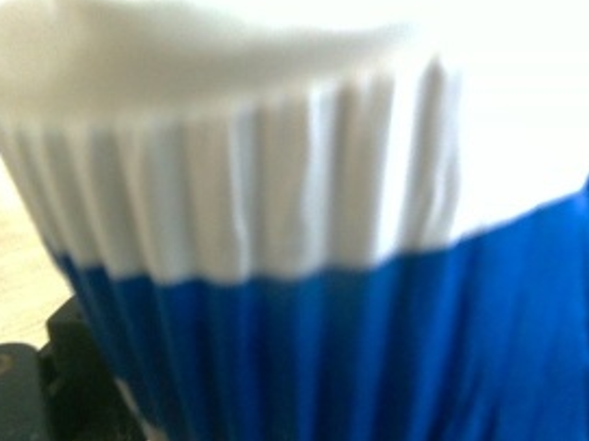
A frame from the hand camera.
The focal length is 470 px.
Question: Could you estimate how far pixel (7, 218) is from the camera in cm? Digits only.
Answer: 19.8

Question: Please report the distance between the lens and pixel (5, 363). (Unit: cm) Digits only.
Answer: 6.8

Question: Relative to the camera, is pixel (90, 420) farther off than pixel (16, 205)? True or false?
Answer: False

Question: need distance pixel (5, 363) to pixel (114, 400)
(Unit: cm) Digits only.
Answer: 1.5

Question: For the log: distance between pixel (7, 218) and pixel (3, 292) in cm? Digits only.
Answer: 3.5

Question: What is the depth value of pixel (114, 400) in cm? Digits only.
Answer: 7.3

